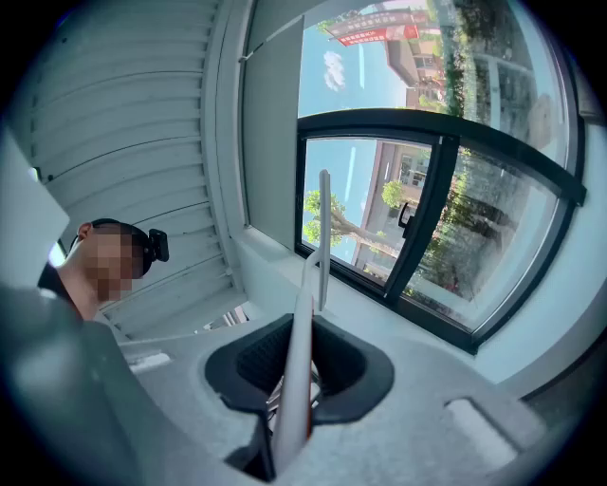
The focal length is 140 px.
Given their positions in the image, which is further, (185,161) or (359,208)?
(185,161)

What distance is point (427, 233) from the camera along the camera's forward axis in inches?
19.53

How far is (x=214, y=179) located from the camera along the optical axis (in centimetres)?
122.8

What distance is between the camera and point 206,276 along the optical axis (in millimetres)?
1677

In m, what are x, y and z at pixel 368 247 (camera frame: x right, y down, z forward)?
(0.370, 0.012, 0.791)

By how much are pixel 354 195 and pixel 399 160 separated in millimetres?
289

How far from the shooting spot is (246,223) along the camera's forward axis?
1.522m

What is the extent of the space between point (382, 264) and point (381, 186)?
42.1 cm

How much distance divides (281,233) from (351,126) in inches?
33.44

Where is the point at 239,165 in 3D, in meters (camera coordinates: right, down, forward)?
(-0.619, -0.761, 1.210)

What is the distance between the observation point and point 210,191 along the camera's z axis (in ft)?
4.150

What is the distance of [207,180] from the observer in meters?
1.221

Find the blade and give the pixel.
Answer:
(323,236)

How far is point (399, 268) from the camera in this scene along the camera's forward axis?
632mm

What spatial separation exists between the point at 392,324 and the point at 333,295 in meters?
0.354

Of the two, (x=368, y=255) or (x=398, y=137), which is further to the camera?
(x=368, y=255)

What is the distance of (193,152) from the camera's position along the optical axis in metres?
1.053
